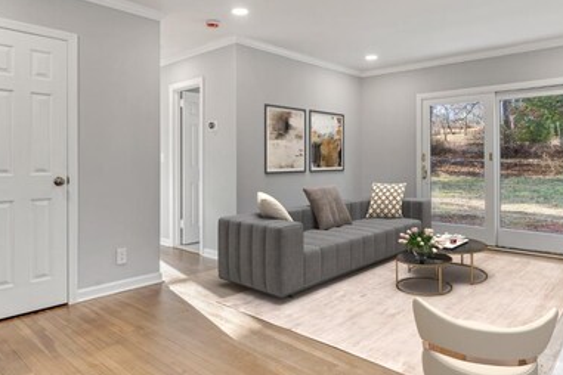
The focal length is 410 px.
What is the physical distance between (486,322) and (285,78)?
353 cm

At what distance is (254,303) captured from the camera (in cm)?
346

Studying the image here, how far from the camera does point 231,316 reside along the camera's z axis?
318cm

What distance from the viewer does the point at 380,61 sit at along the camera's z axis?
5806 mm

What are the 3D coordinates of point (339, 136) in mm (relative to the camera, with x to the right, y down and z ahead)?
(851, -776, 6088)

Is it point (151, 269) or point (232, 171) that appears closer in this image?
point (151, 269)

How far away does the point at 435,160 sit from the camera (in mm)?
5833

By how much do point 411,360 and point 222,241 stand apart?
1.96 meters

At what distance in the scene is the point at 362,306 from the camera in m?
3.35

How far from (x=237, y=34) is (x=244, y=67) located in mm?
375

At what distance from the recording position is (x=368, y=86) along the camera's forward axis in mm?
6451

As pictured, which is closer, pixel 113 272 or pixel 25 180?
pixel 25 180

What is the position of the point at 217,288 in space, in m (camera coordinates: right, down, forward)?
(-0.59, 0.92, 3.84)

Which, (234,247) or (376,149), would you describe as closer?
(234,247)

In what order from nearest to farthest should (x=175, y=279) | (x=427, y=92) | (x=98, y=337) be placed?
(x=98, y=337) < (x=175, y=279) < (x=427, y=92)

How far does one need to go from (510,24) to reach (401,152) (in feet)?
7.63

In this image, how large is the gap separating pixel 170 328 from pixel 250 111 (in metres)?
2.64

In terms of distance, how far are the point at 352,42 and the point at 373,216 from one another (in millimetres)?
2204

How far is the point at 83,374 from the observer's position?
7.70ft

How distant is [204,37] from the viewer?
4.62m

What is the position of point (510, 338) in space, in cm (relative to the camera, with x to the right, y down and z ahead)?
(91, 60, 170)

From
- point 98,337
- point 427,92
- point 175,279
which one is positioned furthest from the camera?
point 427,92

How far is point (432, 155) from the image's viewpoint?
585 centimetres
